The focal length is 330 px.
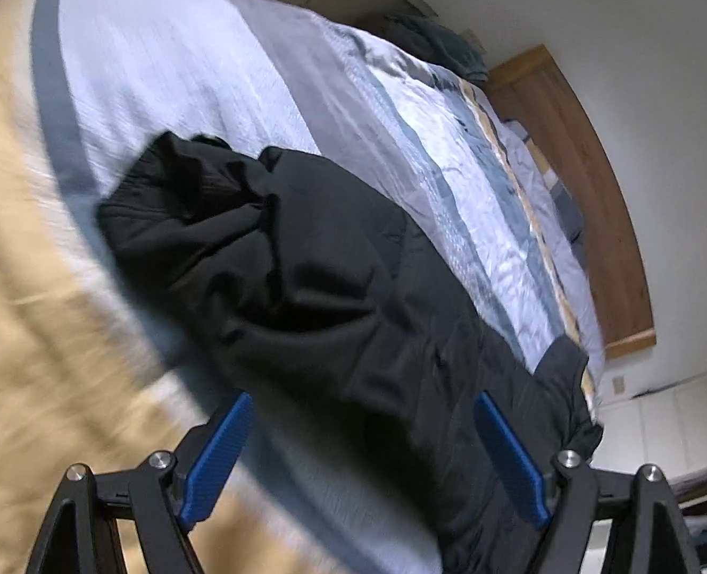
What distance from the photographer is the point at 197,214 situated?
135 millimetres

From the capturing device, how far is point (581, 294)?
4.108ft

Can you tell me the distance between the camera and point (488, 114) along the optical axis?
3.636 feet

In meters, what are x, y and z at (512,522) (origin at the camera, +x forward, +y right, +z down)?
(0.218, 0.146, 0.217)

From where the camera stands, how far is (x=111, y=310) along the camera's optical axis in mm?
109

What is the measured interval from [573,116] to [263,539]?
1.849 meters

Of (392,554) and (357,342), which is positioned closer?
(357,342)

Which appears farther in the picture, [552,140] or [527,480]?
[552,140]

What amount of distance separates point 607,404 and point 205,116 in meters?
2.668

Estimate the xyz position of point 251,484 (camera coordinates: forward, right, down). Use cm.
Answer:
(12.7, -4.9, 9.1)

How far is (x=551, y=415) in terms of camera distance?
0.415 metres

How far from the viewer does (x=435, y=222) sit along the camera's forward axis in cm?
35.0

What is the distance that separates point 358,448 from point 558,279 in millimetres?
1328

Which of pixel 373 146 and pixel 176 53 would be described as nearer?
pixel 176 53

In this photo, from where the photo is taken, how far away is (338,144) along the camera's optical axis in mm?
255

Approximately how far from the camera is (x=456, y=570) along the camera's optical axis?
0.597ft

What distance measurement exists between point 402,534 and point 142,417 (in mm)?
183

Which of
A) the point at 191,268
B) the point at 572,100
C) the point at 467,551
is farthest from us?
the point at 572,100

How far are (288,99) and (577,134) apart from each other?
1.662 meters

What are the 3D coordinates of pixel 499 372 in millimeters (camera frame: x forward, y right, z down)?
(287, 142, 82)

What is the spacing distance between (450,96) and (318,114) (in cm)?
66.9

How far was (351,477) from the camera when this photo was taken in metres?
0.168

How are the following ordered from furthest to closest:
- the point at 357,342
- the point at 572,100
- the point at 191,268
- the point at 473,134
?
1. the point at 572,100
2. the point at 473,134
3. the point at 357,342
4. the point at 191,268
